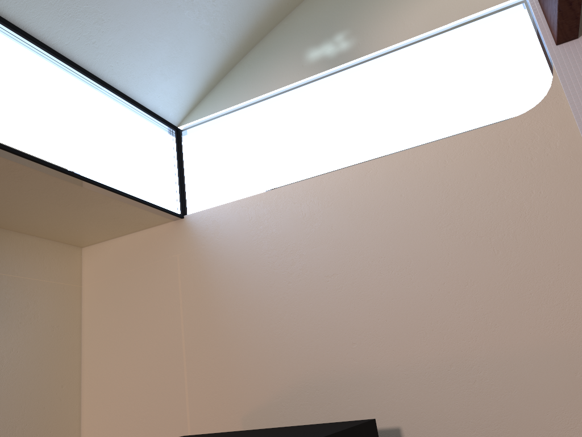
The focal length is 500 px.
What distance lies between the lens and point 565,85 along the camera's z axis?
2.18 m

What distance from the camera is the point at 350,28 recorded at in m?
2.79

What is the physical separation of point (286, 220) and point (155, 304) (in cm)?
91

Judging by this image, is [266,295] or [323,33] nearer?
[266,295]

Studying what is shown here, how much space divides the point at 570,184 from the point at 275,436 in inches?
60.2

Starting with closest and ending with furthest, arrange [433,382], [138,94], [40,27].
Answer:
[433,382], [40,27], [138,94]

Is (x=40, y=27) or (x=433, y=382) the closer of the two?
(x=433, y=382)

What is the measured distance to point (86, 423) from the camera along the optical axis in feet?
9.44

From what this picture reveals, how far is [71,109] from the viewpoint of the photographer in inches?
95.3

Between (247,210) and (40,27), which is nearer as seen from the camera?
(40,27)

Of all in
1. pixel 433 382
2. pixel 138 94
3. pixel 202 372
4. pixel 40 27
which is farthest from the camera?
pixel 138 94

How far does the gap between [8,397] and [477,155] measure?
2.56m

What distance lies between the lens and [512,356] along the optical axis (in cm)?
200

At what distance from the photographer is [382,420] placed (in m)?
2.17

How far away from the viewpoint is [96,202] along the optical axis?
2551 mm

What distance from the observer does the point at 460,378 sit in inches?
81.4

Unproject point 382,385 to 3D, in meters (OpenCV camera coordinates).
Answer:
(0.40, 0.64, 2.20)

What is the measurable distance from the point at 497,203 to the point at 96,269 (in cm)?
233

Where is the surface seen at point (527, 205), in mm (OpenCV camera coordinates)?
(990, -138, 2107)

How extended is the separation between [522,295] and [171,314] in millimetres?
1775

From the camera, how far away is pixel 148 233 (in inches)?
118

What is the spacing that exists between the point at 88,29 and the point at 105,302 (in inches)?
59.9

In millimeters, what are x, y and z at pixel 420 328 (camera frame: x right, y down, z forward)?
(561, 388, 2177)
